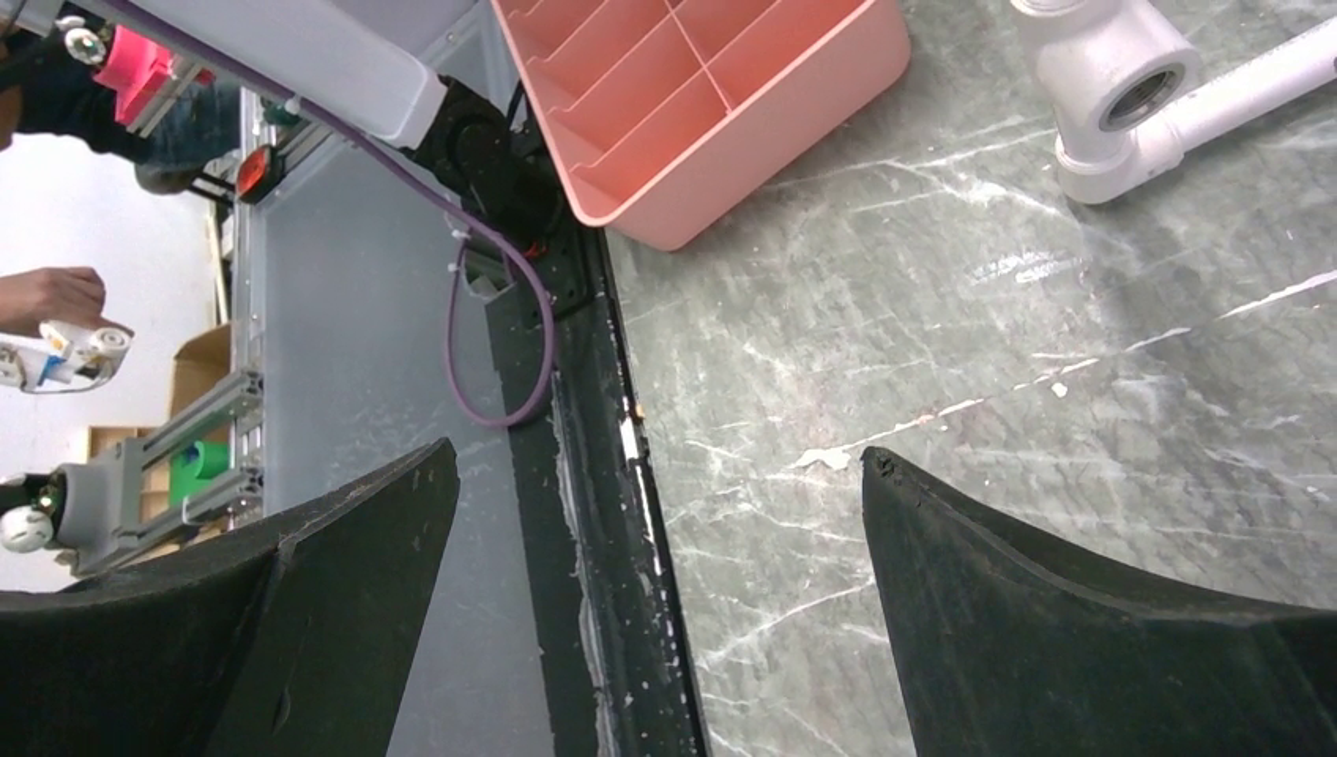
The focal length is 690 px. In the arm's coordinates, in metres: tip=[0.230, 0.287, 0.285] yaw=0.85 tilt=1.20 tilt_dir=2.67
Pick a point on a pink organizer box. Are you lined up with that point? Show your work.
Pink organizer box: pixel (689, 90)
Going straight down, the gripper lands at: (944, 519)
Gap right in the picture ~ -0.142 m
Gap up in the picture ~ 0.309 m
Picture right, in the arm's axes = (cos(yaw), sin(yaw)) = (cos(0.85), sin(0.85)) = (0.660, 0.751)
Picture up, in the arm's axes = (-sin(yaw), cos(yaw)) = (-0.751, 0.660)
Move = gap right * picture right + gap up * picture up = -0.142 * (0.660, 0.751) + 0.309 * (-0.751, 0.660) = (-0.326, 0.097) m
Target = tip + move = (0.230, 0.287) + (-0.326, 0.097) = (-0.096, 0.384) m
Distance to move = sqrt((-0.326)**2 + 0.097**2) = 0.340 m
Lined up (within 0.02 m)? 0.340 >= 0.02, so no
